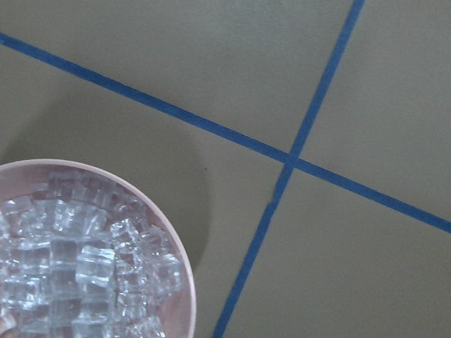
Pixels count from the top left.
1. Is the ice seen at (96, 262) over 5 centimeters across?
No
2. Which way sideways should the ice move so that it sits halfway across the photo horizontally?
Right
